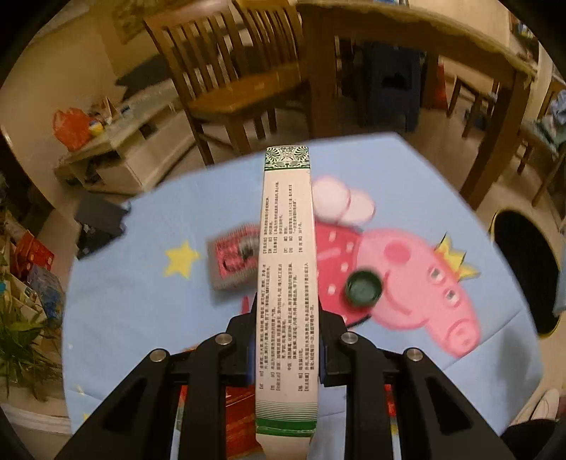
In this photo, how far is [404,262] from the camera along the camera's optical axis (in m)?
0.189

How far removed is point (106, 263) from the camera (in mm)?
248

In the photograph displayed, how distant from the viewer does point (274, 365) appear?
0.067 metres

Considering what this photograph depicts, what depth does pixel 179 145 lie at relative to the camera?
46.61 inches

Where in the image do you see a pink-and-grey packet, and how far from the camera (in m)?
(235,260), 0.191 m

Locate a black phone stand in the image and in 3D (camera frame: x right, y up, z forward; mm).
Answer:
(101, 226), at (-289, 28, 252)

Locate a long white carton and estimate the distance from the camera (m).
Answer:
(287, 269), 0.080 m

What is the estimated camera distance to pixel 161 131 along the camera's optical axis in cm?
102.6

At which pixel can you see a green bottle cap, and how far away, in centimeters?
(363, 287), 17.0 centimeters

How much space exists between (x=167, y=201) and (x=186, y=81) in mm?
820

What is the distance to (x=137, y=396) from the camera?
1.66 inches

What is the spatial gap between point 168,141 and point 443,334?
57.89 inches

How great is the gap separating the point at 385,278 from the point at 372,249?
3.2 cm

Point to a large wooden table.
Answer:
(425, 42)

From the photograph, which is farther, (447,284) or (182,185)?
(182,185)

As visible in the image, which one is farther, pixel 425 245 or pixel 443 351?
pixel 425 245

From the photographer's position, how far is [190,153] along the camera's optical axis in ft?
4.103

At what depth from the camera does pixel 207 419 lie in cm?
3.7

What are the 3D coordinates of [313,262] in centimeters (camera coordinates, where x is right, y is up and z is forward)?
(1.1, -0.7, 8.1)

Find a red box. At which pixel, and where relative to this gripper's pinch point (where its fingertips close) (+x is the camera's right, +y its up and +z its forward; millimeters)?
(241, 421), offset (-34, -105, -4)

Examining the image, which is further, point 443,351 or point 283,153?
point 443,351

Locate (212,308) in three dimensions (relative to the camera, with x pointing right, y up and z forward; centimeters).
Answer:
(-6.9, -6.1, 19.4)

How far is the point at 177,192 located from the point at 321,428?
0.343m
